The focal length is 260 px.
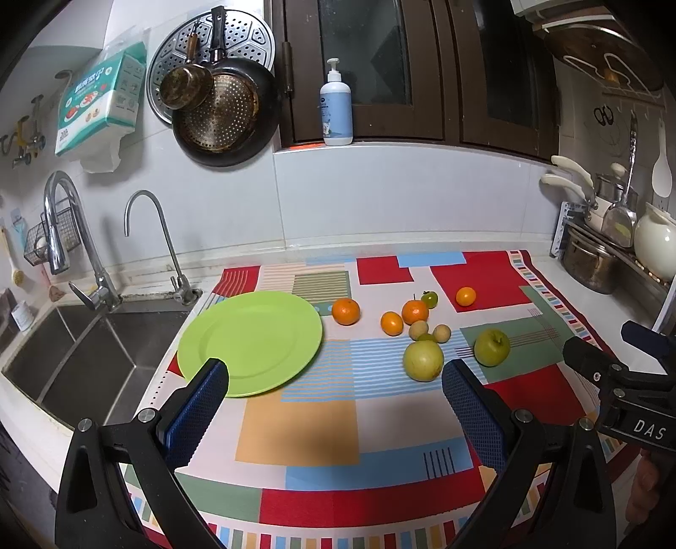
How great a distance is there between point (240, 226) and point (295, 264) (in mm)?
145

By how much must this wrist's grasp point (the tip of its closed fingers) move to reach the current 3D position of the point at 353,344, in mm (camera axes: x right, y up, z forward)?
(26, -45, 222)

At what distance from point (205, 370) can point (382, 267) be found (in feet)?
1.495

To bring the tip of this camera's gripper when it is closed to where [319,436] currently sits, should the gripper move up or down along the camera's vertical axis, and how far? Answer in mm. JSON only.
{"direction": "down", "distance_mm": 120}

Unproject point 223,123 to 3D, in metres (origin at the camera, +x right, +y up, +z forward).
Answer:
(-0.198, 0.290, 0.365)

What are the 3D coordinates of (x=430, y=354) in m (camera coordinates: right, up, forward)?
(0.107, -0.076, 0.271)

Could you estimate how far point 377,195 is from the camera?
49.5 cm

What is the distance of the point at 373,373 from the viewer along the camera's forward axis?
0.305 meters

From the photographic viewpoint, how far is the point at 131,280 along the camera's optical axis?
1.826 ft

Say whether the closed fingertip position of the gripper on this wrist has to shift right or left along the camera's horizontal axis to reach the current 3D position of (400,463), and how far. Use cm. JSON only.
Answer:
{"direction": "right", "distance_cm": 6.3}

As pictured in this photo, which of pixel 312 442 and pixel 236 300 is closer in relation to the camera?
pixel 312 442

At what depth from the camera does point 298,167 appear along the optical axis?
0.460 m

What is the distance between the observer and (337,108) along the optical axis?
403 millimetres

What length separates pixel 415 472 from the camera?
19.2 centimetres

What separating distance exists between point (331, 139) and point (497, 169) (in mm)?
370

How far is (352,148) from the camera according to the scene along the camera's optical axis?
443 millimetres

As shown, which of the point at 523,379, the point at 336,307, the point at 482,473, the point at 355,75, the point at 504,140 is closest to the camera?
the point at 482,473

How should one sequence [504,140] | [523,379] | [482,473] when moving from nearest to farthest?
[482,473], [523,379], [504,140]

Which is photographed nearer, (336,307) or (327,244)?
(336,307)

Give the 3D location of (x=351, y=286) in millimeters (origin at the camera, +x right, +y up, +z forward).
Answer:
(30, 2, 478)

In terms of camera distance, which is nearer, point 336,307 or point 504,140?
point 336,307

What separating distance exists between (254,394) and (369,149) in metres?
0.455

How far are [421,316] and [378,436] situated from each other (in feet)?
0.604

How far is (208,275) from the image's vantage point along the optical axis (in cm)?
55.6

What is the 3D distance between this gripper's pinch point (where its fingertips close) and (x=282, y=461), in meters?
0.169

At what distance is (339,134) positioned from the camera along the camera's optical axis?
435mm

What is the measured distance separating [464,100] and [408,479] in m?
0.692
